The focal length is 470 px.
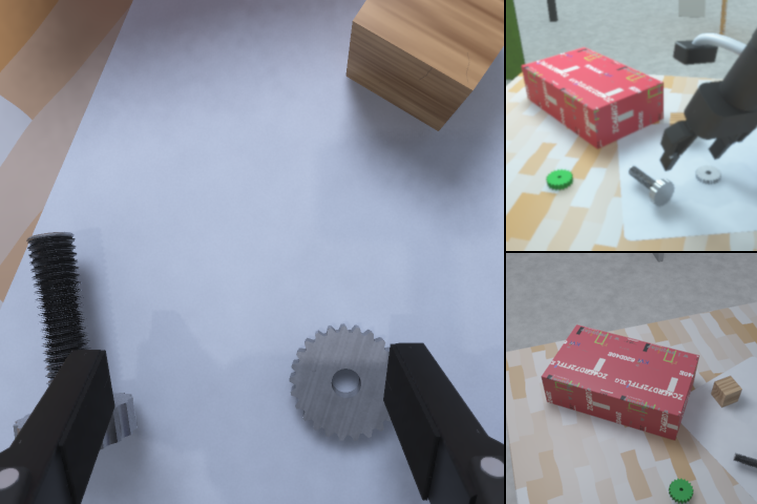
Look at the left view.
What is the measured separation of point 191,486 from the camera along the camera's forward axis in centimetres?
17.4

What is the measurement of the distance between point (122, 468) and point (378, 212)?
0.134 meters

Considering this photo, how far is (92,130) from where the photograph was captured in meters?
0.184

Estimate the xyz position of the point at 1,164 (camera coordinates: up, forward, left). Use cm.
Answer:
(3.5, 19.0, 10.1)

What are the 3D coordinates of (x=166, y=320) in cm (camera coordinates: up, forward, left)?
(-2.6, 17.7, 3.2)

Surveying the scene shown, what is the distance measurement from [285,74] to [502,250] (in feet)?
0.322

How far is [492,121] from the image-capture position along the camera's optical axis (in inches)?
6.41

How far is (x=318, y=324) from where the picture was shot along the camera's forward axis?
0.554 feet

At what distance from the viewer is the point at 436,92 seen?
14.1 cm

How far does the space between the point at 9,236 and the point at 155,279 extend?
0.063 meters

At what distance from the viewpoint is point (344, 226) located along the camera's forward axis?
0.169 m

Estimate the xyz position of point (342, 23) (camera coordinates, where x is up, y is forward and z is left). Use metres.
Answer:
(0.083, 0.172, -0.033)

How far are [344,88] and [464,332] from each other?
95 mm

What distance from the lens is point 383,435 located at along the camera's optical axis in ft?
0.539

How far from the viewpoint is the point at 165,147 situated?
18.0cm

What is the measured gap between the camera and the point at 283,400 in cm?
17.0
